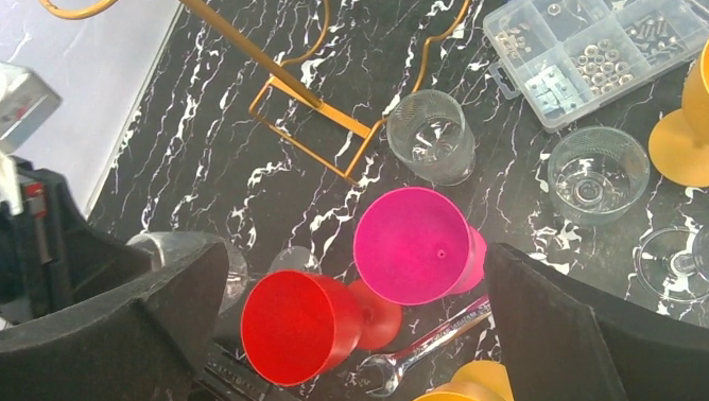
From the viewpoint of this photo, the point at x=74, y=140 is 69.1 cm away.
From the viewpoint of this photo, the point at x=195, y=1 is 31.0 cm away.
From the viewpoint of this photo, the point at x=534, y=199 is 45.2 cm away.
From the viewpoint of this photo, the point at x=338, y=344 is 33.3 cm away.
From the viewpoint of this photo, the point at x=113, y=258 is 31.7 cm away.
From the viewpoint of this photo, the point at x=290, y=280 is 36.2 cm away.
